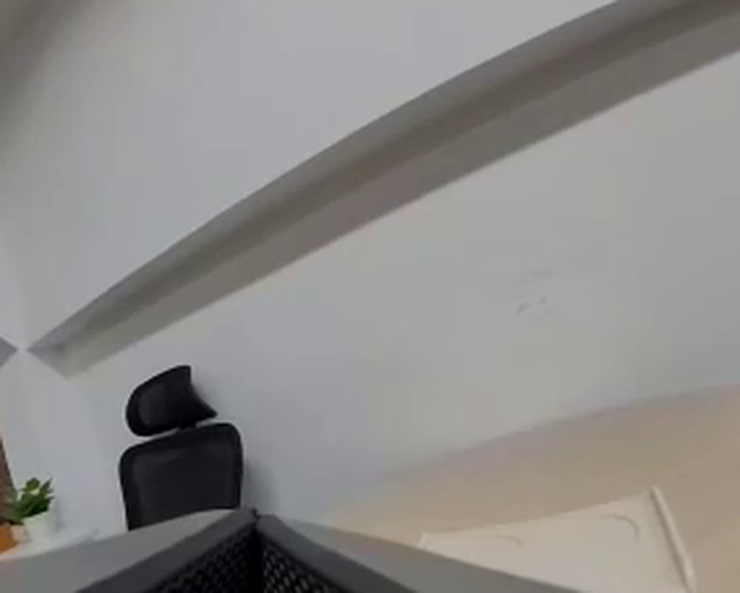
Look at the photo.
What distance is the spot at pixel (x=105, y=27) from the camera at? A rough figure will do. Answer: 1.03 m
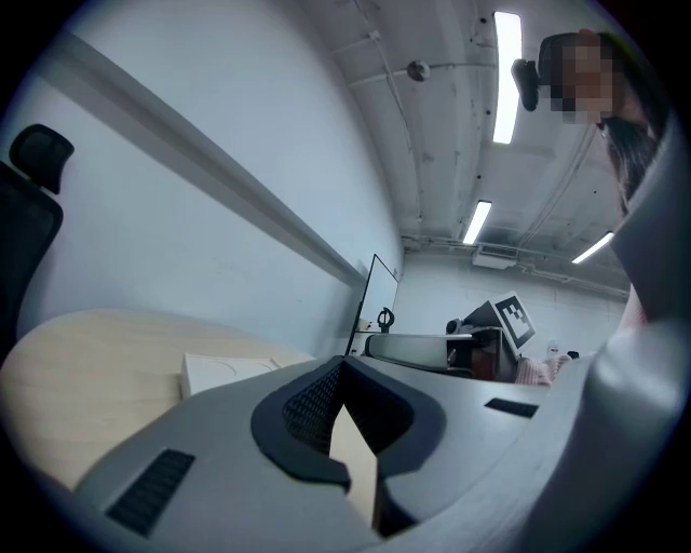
What distance is the spot at pixel (x=450, y=177) from the camera at? A rough figure will do. Answer: 2.00 m
